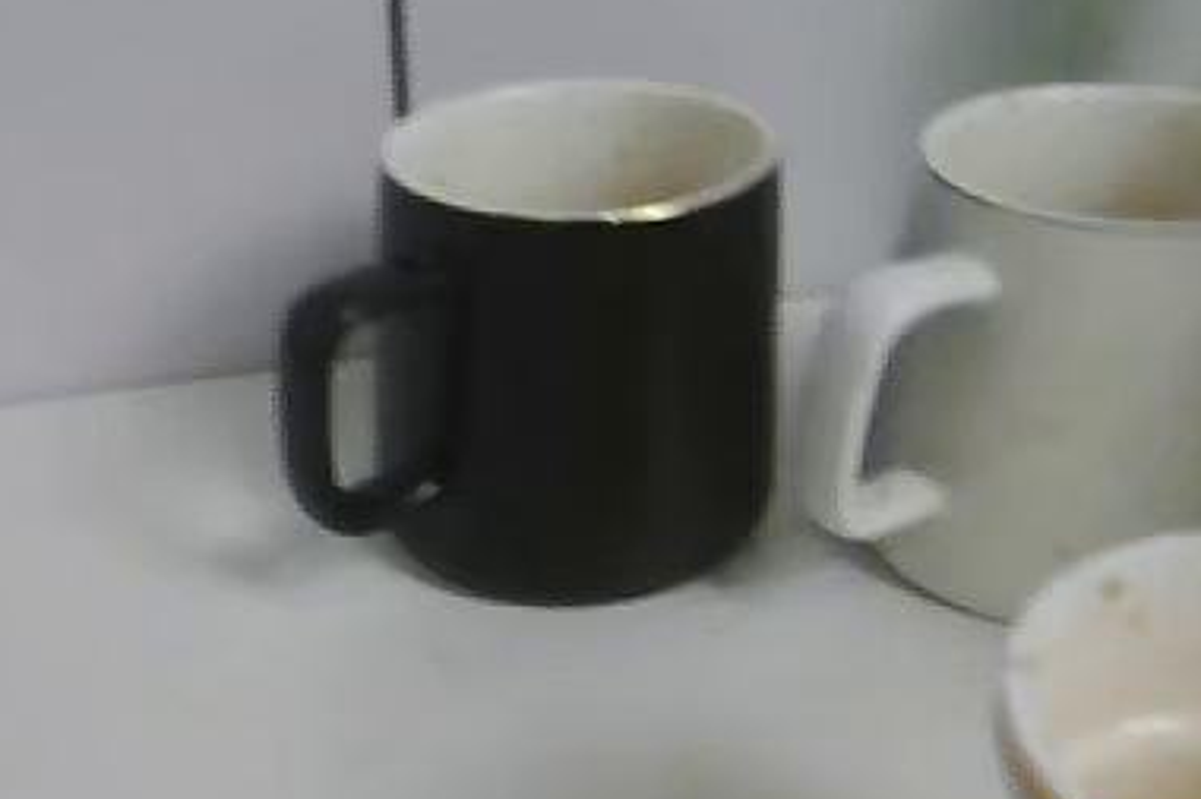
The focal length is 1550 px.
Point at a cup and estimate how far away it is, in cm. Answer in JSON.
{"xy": [1085, 374], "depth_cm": 28.9}
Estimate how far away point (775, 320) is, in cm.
32.9
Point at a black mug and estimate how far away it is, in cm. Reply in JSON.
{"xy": [570, 295], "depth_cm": 29.4}
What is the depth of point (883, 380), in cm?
31.4
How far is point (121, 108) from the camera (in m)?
0.382
